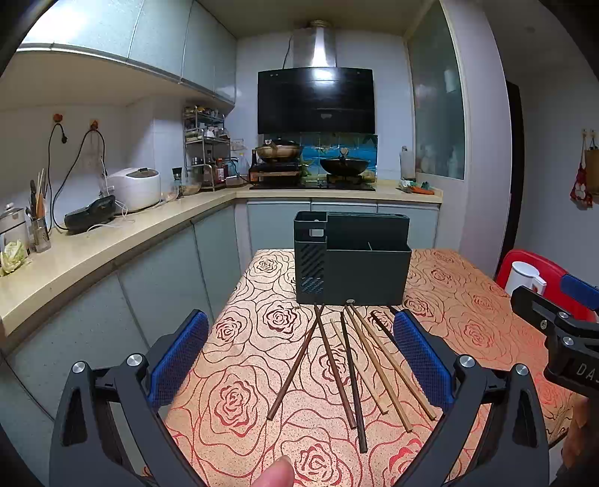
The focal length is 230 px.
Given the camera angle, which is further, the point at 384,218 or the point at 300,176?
the point at 300,176

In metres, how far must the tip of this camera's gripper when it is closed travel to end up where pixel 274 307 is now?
0.31

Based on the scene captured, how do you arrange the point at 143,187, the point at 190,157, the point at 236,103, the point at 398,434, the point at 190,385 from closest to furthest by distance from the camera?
the point at 398,434 → the point at 190,385 → the point at 143,187 → the point at 190,157 → the point at 236,103

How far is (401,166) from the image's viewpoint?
1.54 meters

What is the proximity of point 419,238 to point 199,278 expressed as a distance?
3.900 ft

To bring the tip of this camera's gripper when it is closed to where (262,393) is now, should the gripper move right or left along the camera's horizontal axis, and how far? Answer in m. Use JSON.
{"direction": "left", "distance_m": 0.045}

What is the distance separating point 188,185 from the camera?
132.4 centimetres

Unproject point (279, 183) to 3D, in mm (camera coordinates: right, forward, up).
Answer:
(-127, 1432, 414)

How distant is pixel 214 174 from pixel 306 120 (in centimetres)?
74.7

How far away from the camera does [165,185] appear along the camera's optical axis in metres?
1.14

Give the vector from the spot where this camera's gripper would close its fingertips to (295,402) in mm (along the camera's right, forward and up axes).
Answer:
(-4, 102, -151)

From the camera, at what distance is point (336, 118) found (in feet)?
4.70

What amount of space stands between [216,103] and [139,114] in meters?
0.62

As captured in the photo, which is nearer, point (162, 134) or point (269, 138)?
point (162, 134)

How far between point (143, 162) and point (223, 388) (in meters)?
1.30

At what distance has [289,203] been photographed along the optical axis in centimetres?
125.5

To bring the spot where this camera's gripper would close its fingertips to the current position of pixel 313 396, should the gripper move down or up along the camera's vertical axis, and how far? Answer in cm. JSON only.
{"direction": "down", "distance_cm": 14.7}

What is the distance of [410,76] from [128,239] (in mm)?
2048

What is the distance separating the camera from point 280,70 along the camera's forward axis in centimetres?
132.4

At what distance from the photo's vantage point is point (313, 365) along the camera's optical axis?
0.957ft

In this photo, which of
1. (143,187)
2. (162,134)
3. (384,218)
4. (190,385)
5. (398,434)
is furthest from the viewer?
(162,134)

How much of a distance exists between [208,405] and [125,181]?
3.355ft

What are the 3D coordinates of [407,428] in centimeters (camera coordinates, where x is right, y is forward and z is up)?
(12.1, 17.7, -20.1)

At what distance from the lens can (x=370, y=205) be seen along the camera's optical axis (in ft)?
3.93

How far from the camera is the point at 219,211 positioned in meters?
1.12

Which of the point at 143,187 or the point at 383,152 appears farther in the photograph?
the point at 383,152

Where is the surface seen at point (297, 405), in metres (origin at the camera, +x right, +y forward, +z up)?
(-0.002, 0.229, -0.186)
